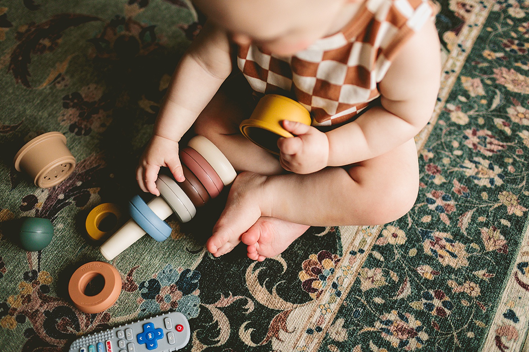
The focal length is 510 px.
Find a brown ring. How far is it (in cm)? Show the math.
Pixel: (101, 296)
Edge pixels: (73, 303), (117, 270)
Size in the image = √((117 − 73)² + (303 − 270)²) = 55 px
Actual size ≈ 6.2 cm
Depth = focal length × actual size / size in the image = 510 × 6.2 / 55 = 57.5 cm
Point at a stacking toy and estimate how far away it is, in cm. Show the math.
Pixel: (174, 195)
Edge pixels: (104, 257), (223, 154)
Size in the image = √((223 − 104)² + (257 − 154)²) = 157 px
Actual size ≈ 18.2 cm
Depth = focal length × actual size / size in the image = 510 × 18.2 / 157 = 59.1 cm
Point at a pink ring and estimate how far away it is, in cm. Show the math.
Pixel: (202, 171)
Edge pixels: (183, 148), (220, 192)
Size in the image = √((220 − 183)² + (192 − 148)²) = 57 px
Actual size ≈ 6.7 cm
Depth = focal length × actual size / size in the image = 510 × 6.7 / 57 = 59.9 cm
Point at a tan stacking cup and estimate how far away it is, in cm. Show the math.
Pixel: (46, 159)
Edge pixels: (13, 161), (74, 158)
Size in the image = √((74 − 13)² + (161 − 158)²) = 61 px
Actual size ≈ 7.3 cm
Depth = focal length × actual size / size in the image = 510 × 7.3 / 61 = 61.0 cm
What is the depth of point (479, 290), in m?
0.605
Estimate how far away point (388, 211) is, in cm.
58.0
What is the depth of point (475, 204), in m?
0.657
